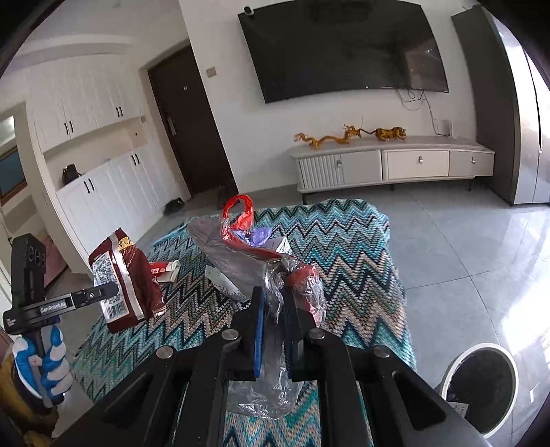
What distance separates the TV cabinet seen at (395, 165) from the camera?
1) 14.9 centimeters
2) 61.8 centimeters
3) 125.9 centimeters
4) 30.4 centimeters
3

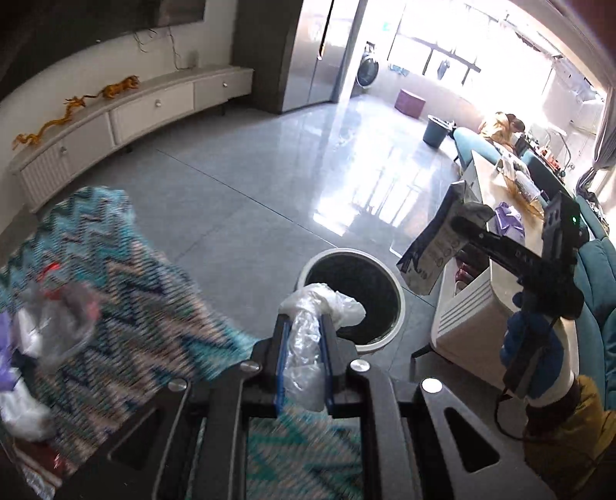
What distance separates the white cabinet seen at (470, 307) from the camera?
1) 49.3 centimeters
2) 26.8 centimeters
1

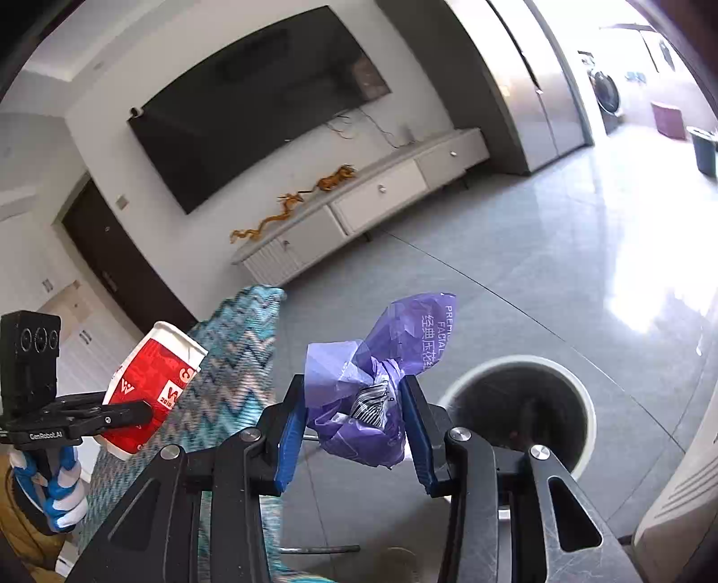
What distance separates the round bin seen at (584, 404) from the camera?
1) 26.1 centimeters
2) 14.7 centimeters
1

